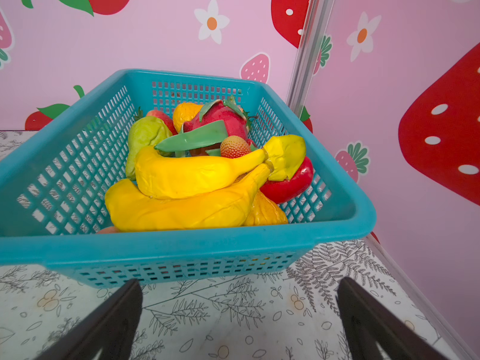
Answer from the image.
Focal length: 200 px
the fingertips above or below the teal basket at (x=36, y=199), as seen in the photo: below
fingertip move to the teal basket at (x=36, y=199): left: 0.147 m; up: 0.007 m; forward: 0.064 m
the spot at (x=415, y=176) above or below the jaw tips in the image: above
